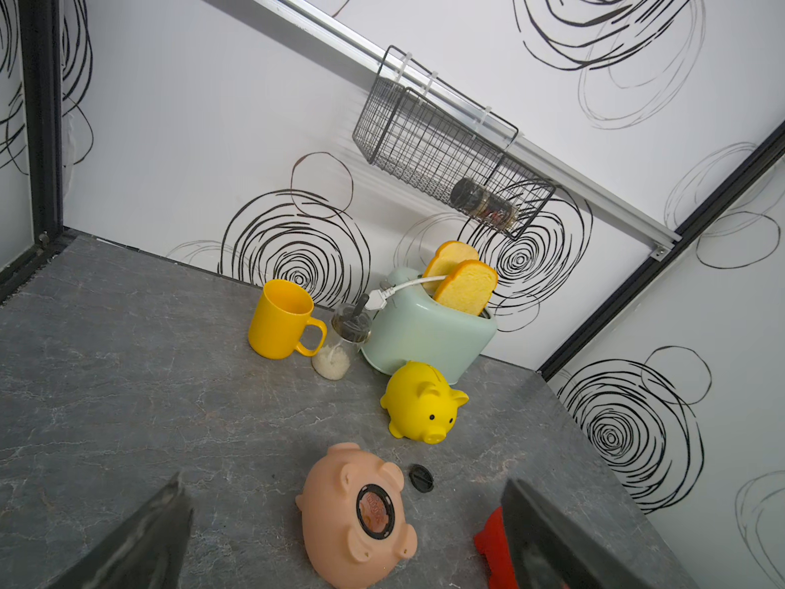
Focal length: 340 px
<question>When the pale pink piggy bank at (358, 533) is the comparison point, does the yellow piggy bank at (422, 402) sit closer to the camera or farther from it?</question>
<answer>farther</answer>
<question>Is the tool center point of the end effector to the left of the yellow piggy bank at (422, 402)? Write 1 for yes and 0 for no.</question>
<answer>1</answer>
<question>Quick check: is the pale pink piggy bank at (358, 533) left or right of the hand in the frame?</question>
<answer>right</answer>
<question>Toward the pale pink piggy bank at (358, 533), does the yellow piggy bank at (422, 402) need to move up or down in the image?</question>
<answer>down</answer>
